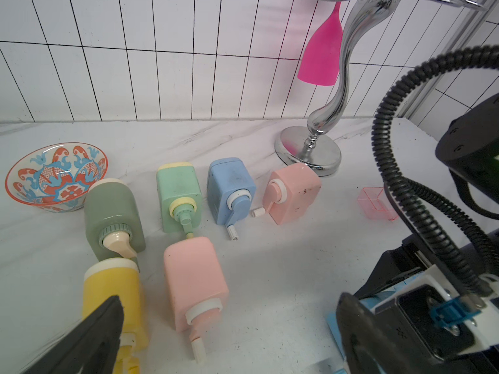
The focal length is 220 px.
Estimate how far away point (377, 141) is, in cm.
14.5
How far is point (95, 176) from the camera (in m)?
0.346
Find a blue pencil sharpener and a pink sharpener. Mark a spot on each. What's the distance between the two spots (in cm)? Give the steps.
Blue pencil sharpener: at (230, 182), depth ≈ 29.7 cm
Pink sharpener: at (195, 278), depth ≈ 20.8 cm
Offset in the image plane ≈ 9.1 cm
Depth offset = 29.7 - 20.8 = 8.9 cm
Total distance = sqrt(offset in the image plane^2 + depth offset^2) = sqrt(9.1^2 + 8.9^2) = 12.7 cm
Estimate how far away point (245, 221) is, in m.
0.354
